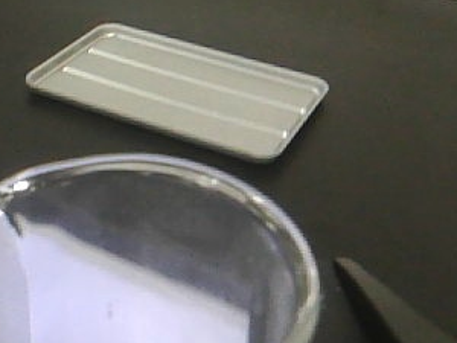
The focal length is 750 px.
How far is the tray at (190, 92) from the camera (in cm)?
69.2
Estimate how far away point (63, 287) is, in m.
0.127
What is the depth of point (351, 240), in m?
0.507
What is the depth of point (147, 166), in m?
0.124
